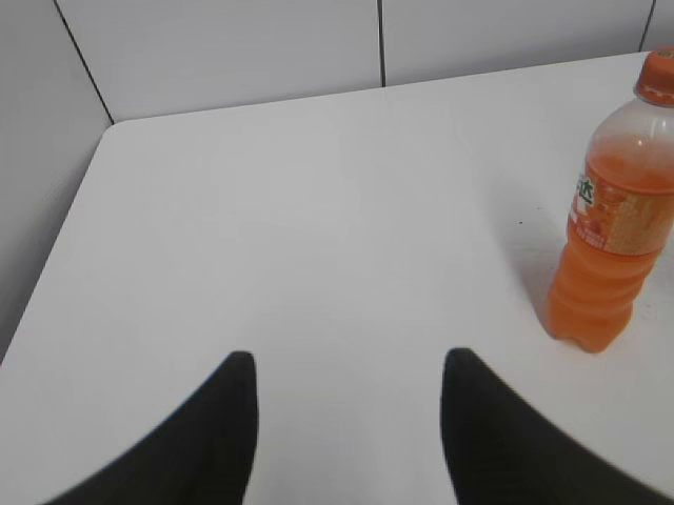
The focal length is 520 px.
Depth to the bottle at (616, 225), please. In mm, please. 307 millimetres.
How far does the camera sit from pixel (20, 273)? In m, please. It's 0.515 metres away.
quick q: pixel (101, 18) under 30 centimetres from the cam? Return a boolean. False
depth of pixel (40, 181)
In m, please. Its depth is about 0.557 metres.
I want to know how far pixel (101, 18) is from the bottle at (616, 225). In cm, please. Just about 58.3 centimetres.
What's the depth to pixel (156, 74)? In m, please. Pixel (156, 74) sits about 0.657 metres away.
